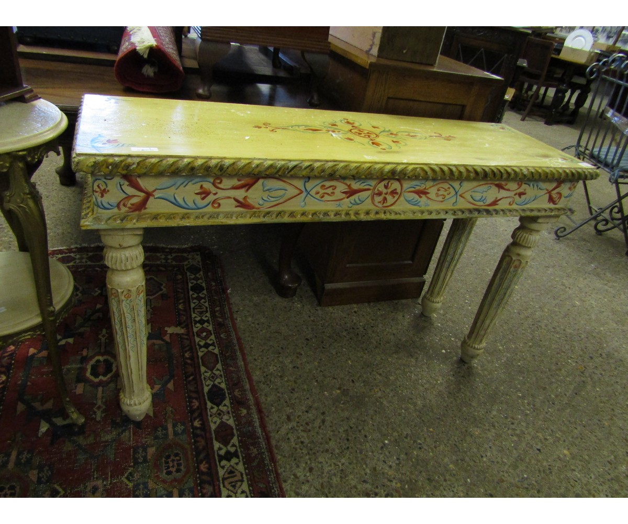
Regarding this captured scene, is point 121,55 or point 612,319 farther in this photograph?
point 612,319

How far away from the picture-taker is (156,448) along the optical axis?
44.6 inches

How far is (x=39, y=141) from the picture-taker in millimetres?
843

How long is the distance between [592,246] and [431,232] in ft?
4.99

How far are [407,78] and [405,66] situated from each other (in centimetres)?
4

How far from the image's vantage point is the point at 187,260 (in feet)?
6.13

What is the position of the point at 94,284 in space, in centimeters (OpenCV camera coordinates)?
(-81, 8, 164)

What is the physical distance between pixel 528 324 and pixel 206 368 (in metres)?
1.32

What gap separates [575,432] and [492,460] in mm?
346

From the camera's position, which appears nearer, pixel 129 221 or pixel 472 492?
pixel 129 221

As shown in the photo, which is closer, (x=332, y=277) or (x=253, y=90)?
(x=332, y=277)

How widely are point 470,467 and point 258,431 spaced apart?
601 millimetres

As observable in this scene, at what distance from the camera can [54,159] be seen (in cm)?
256

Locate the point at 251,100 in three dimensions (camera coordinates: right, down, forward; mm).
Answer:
(-260, -677, 1855)

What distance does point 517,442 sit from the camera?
52.6 inches

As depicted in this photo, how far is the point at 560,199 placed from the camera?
1.22 m

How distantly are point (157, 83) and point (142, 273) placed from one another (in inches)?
39.8

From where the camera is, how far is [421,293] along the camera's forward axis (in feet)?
6.24

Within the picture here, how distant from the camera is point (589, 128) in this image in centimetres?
520

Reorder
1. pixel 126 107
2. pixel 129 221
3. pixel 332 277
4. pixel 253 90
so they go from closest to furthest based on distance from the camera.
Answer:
1. pixel 129 221
2. pixel 126 107
3. pixel 332 277
4. pixel 253 90

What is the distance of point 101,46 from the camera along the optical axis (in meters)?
2.03

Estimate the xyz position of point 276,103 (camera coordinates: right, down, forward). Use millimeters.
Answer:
(-163, -679, 1896)

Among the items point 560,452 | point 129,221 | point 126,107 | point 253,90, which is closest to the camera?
point 129,221
